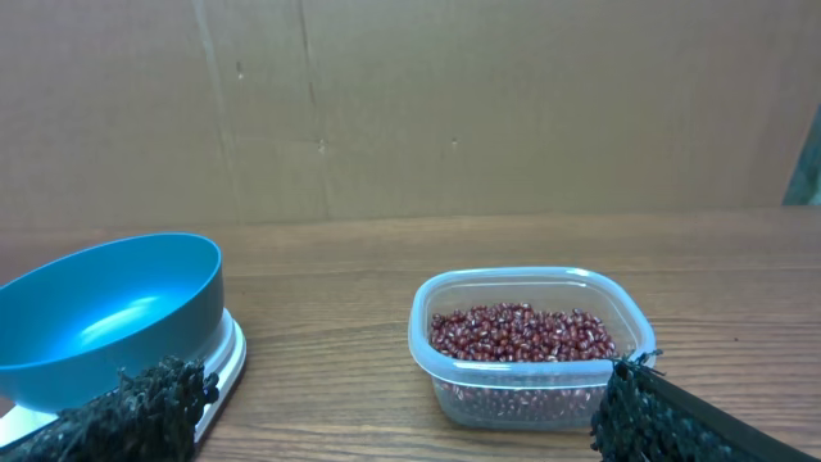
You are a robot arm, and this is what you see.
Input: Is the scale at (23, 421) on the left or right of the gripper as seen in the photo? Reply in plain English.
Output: The side of the gripper that the scale is on is the left.
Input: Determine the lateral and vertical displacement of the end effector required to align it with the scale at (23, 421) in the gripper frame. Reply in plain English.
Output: To center the scale at (23, 421) on the tool axis, the gripper moves 0.277 m to the left and 0.179 m down.
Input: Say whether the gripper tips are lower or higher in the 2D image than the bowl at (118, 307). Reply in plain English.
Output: In the 2D image, the gripper tips appear lower than the bowl at (118, 307).
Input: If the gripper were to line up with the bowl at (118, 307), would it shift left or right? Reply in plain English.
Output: To line up with the bowl at (118, 307), the gripper must shift left.
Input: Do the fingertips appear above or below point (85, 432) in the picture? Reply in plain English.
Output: The fingertips appear above point (85, 432) in the picture.
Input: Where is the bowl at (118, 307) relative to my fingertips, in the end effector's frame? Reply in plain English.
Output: Using the gripper's own axes, the move from the fingertips to the bowl at (118, 307) is 0.260 m to the left, 0.146 m down and 0.234 m forward.
